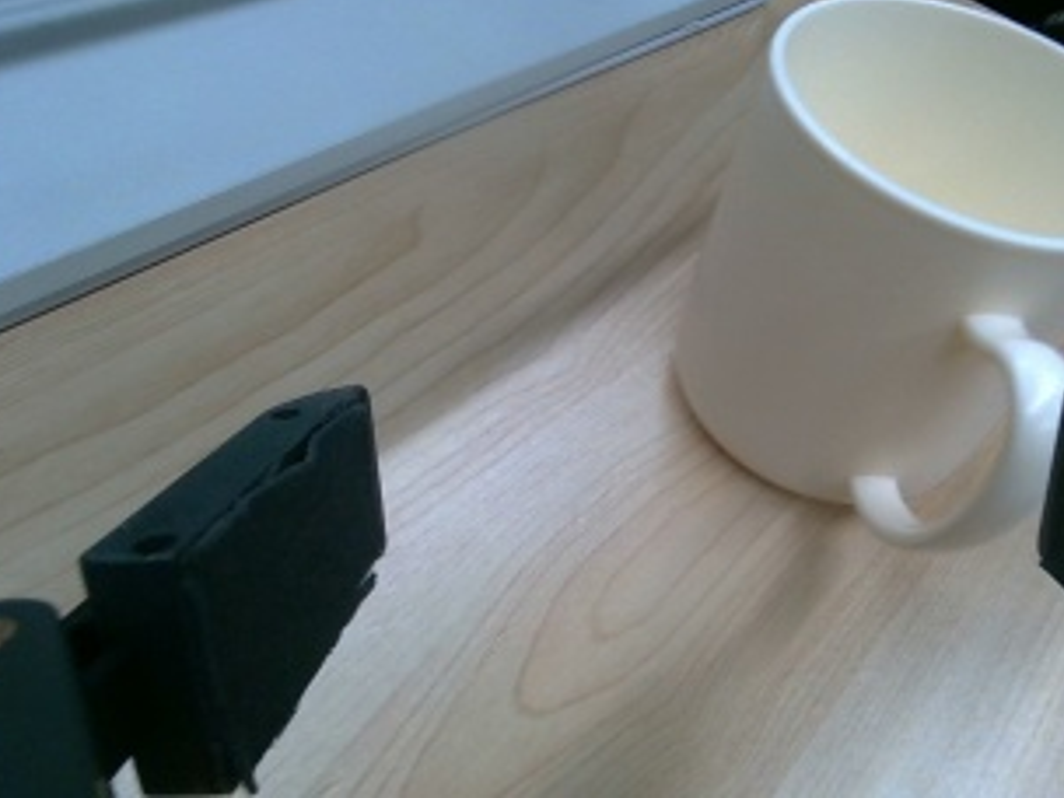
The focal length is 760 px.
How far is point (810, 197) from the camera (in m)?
0.134
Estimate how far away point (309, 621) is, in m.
0.077
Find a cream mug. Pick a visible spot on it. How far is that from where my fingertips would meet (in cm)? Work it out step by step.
Where the fingertips would meet: at (698, 428), depth ≈ 11.4 cm
Cream mug: at (957, 176), depth ≈ 18.8 cm
Ahead = object depth - fingertip depth = 18.8 - 11.4 = 7.4 cm
Right of the fingertips ≈ 7.1 cm
Down from the fingertips ≈ -5.8 cm
Distance = √(ahead² + right² + down²) = √(7.4² + 7.1² + (-5.8)²) = 11.8 cm
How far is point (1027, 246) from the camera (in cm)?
12.0
